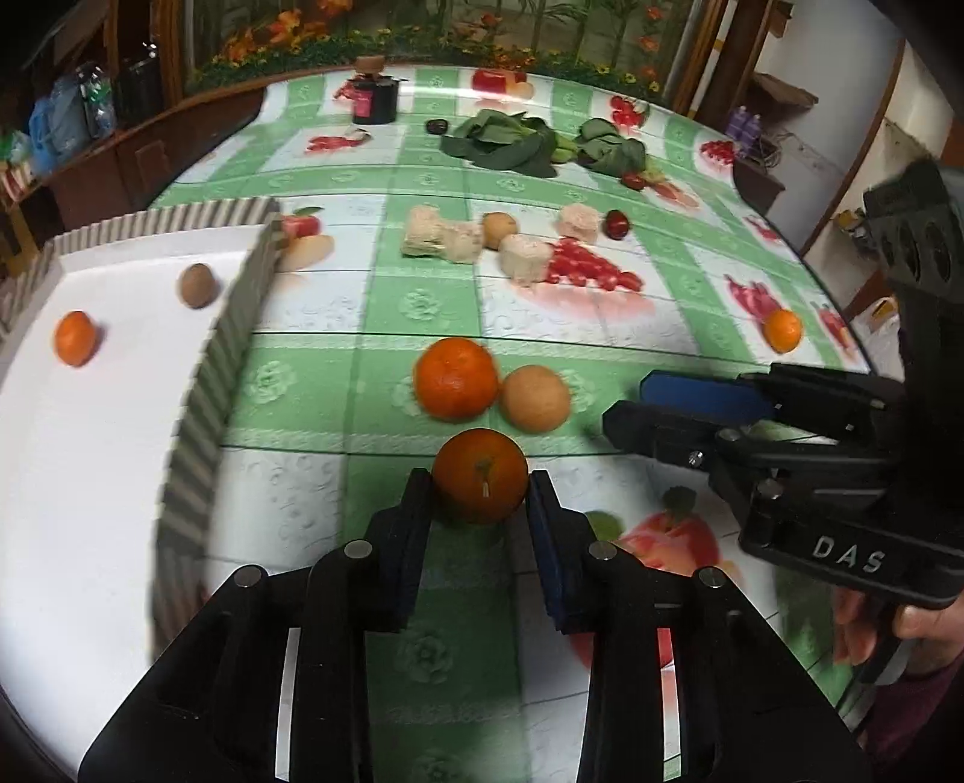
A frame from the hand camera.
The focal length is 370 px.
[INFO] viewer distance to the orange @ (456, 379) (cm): 13.1
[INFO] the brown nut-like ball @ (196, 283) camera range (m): 0.144
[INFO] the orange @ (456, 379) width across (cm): 3.1
